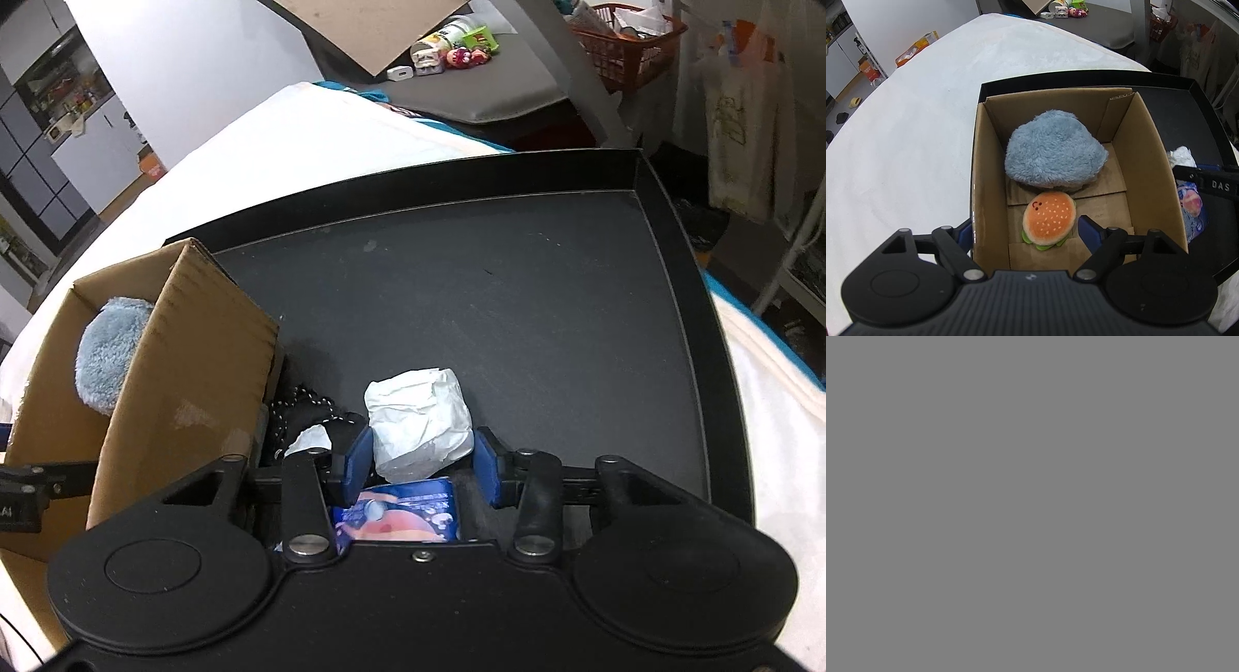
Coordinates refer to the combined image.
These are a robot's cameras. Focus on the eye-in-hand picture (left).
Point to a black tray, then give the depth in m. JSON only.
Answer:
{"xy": [464, 289], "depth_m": 0.218}

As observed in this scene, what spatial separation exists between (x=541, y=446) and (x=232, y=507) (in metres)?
0.13

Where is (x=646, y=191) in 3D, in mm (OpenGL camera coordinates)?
(142, 97, -201)

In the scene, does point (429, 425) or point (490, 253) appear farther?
point (490, 253)

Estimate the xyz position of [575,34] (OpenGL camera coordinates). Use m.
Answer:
(0.163, 0.333, -0.291)

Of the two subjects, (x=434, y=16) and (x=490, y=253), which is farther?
(x=434, y=16)

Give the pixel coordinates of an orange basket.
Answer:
(625, 31)

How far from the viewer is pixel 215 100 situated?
44.45 inches

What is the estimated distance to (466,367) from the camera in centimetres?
19.4

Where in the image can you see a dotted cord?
(305,414)

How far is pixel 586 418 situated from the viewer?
16.4 cm

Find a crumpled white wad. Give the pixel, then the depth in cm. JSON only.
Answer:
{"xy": [417, 419], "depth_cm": 13.6}

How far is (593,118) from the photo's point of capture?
0.42 metres

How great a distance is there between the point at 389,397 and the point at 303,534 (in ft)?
0.28

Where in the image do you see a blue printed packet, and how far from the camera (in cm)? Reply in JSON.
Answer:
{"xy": [398, 512], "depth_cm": 13.5}

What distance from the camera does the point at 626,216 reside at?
8.42 inches

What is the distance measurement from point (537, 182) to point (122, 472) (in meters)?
0.28

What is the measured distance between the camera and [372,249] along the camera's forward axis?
0.26 metres

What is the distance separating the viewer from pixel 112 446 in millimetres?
102

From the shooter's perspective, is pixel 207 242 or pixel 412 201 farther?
pixel 207 242

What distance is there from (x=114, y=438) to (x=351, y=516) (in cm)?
9.6

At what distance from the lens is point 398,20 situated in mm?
532
